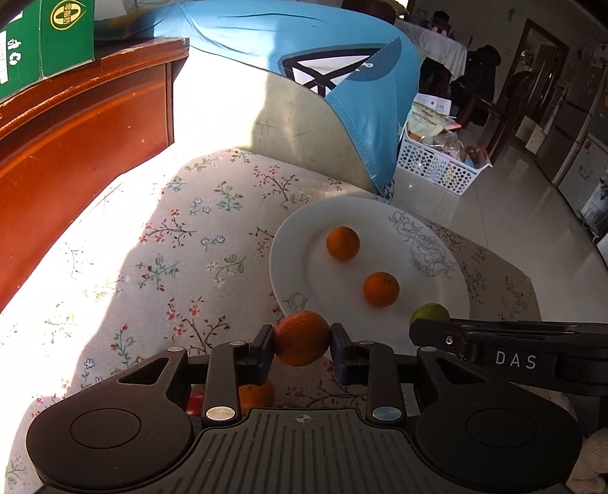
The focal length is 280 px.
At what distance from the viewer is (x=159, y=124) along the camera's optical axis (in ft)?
1.078

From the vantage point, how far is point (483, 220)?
1.077 m

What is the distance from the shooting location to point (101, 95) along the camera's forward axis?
0.681ft

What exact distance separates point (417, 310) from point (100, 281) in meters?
0.273

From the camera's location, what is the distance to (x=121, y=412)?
5.2cm

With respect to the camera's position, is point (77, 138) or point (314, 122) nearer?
point (77, 138)

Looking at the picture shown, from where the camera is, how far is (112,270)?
22.2cm

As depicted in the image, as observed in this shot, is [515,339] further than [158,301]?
No

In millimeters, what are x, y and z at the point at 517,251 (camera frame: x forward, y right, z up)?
(1004, 945, 50)

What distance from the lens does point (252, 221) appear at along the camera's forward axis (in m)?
0.291

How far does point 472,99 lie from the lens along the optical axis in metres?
1.398

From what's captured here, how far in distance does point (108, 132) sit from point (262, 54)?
0.666 ft

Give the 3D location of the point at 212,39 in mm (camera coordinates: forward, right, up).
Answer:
(265, -117, 285)

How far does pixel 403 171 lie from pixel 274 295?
1.138 m

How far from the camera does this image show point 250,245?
0.268 m

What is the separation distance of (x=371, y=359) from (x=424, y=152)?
1186 mm
